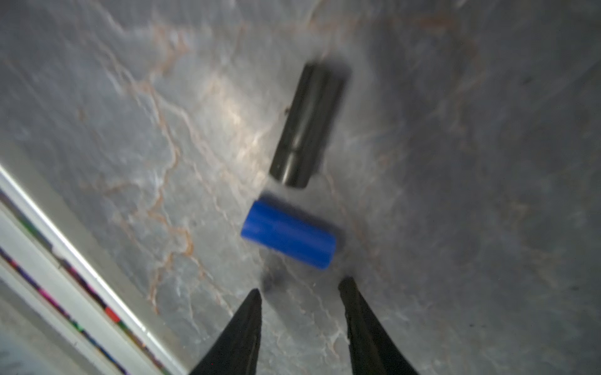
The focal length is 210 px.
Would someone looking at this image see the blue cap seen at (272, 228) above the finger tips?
Yes.
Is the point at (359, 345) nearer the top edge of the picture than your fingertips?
No.
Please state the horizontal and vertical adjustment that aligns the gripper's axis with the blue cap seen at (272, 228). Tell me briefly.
Just 1.1 cm to the left and 3.8 cm up.
